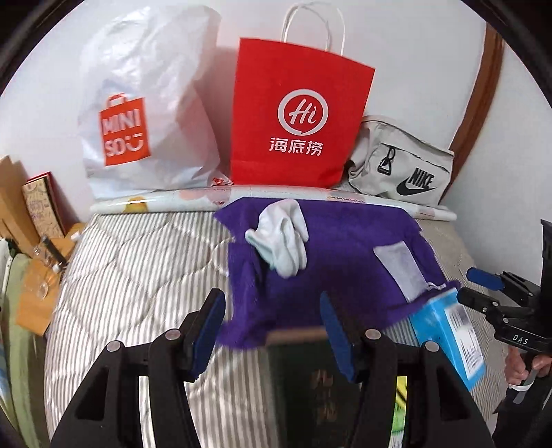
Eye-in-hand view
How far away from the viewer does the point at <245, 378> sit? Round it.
Estimated at 19 centimeters.

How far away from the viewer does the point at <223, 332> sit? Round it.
Estimated at 19 centimeters.

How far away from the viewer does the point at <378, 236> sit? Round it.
Estimated at 36 centimeters.

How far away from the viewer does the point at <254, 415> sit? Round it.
Estimated at 16 centimeters.

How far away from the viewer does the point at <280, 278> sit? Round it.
Estimated at 27 centimeters.

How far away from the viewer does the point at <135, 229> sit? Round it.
Estimated at 29 centimeters.

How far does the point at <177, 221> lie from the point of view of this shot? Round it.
31 centimeters, roughly.

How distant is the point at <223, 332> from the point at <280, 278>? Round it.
Around 11 centimeters.

